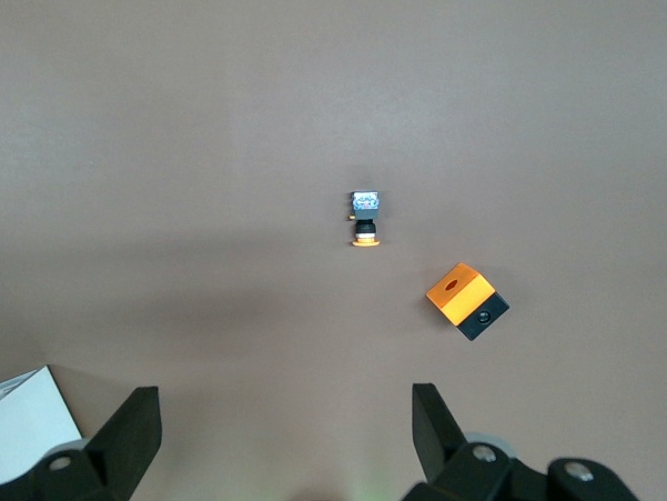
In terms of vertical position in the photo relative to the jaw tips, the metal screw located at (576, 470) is further down.
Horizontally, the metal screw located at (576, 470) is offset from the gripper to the right.
